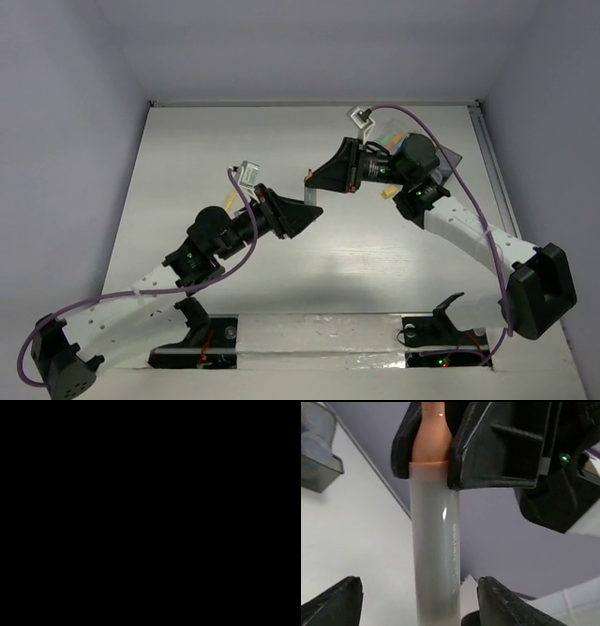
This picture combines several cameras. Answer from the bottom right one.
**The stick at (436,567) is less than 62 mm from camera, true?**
No.

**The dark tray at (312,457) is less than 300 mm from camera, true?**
No.

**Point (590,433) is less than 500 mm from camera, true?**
Yes.

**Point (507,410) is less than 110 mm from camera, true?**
No.

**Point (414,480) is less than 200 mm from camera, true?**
Yes.

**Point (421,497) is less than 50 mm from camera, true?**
No.

